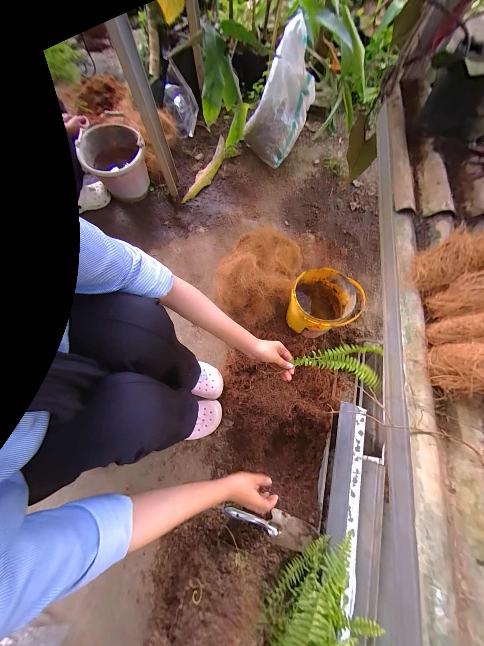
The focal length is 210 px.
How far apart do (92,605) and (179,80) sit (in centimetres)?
214.2

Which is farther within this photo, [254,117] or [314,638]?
[254,117]

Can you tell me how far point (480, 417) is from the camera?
1.008 ft

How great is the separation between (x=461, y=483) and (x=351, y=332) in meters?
0.526

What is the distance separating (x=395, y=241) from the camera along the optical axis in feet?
1.435

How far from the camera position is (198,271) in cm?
91.4

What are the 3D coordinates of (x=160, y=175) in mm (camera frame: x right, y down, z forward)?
(-410, -737, 1070)

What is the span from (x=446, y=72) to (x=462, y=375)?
0.604 metres

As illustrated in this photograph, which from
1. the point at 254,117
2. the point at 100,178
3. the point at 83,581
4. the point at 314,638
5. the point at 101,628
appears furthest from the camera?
the point at 254,117

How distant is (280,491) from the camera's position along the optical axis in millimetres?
616

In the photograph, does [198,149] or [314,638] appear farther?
[198,149]

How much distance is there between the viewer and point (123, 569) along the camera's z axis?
61.4cm

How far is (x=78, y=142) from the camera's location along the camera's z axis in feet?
2.949

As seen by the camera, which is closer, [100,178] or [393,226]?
[393,226]

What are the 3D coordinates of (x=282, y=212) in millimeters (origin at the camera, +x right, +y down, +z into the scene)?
(193, -520, 1005)

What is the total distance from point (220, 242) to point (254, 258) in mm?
325

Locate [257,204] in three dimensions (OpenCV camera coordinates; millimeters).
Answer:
(73, -564, 1021)

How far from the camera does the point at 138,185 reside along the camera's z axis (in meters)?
0.983

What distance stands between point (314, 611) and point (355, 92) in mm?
1954

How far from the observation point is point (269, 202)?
3.386 feet

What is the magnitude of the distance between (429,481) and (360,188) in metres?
1.200

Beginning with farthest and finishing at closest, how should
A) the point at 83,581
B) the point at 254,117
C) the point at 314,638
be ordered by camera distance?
the point at 254,117, the point at 314,638, the point at 83,581

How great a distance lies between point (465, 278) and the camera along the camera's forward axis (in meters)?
0.342
